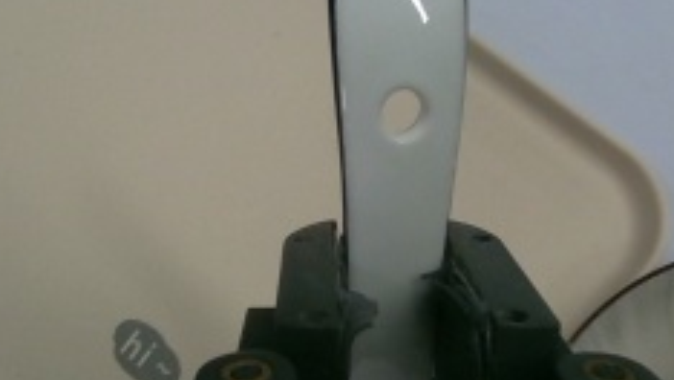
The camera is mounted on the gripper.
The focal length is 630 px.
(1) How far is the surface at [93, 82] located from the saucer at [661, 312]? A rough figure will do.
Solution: 244 mm
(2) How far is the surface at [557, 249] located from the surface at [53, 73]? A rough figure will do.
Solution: 227 mm
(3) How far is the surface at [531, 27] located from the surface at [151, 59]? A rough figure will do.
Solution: 166 mm
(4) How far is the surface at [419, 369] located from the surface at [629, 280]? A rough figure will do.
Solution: 165 mm
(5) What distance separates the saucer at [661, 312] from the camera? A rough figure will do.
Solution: 207 mm
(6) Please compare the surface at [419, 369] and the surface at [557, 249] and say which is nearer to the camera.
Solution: The surface at [419, 369]
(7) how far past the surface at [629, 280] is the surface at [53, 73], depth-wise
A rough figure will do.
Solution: 55 mm
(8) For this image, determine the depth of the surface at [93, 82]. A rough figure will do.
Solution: 279 mm
